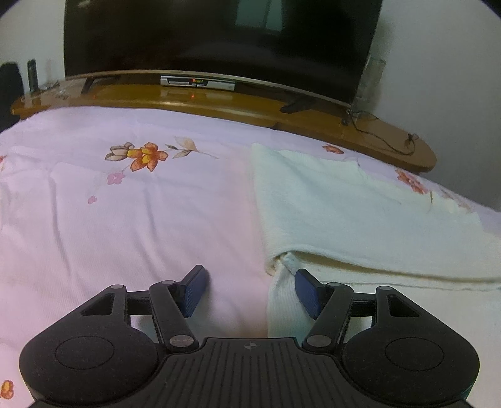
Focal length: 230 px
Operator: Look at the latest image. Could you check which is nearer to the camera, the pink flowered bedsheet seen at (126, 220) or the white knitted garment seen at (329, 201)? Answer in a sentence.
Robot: For the pink flowered bedsheet seen at (126, 220) versus the white knitted garment seen at (329, 201), closer to the camera is the pink flowered bedsheet.
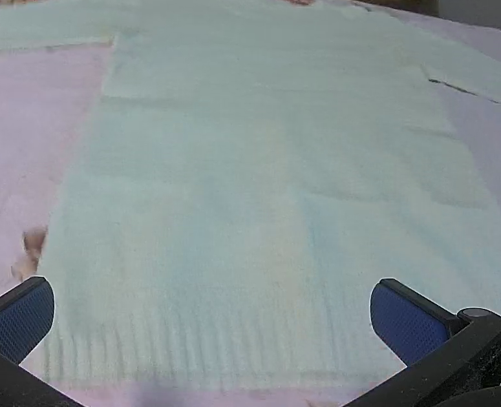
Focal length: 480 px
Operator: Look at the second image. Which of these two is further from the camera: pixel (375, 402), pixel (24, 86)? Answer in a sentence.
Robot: Ranking pixel (375, 402) and pixel (24, 86) by depth, the farther comes out as pixel (24, 86).
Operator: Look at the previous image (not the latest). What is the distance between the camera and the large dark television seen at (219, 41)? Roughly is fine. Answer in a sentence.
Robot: The estimated depth of the large dark television seen at (219, 41) from the camera is 593 mm.
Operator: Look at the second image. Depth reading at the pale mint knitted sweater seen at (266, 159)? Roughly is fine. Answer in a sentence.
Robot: The distance from the camera to the pale mint knitted sweater seen at (266, 159) is 405 mm.
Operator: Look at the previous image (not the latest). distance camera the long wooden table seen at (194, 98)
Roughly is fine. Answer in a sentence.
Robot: The z-distance from the camera to the long wooden table seen at (194, 98) is 669 mm.
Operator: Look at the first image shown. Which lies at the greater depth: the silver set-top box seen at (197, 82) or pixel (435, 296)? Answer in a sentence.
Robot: For the silver set-top box seen at (197, 82) versus pixel (435, 296), the deeper object is the silver set-top box seen at (197, 82).
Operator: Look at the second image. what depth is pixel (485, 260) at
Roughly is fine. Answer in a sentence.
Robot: Along the camera's viewing axis, pixel (485, 260) is 364 mm out.
